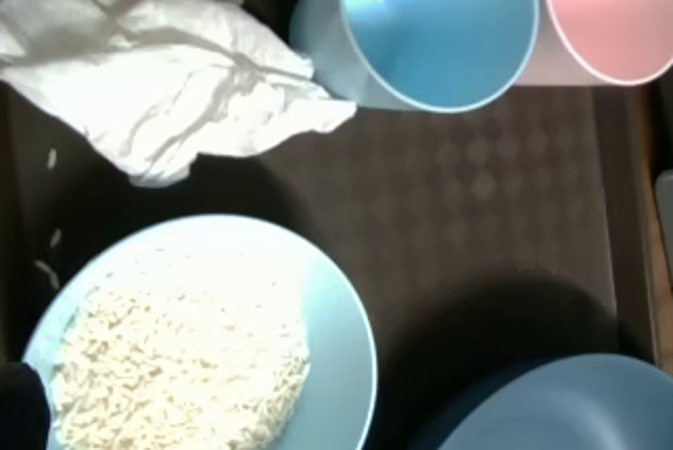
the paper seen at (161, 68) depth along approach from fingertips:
156 millimeters
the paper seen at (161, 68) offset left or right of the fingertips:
left 73 millimeters
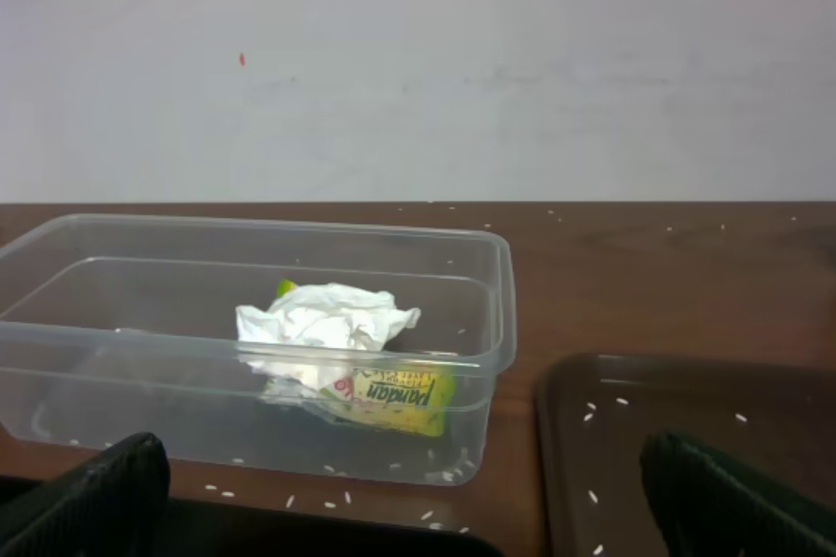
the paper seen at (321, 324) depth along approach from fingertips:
204 millimeters
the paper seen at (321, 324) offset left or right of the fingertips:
left 54 millimeters
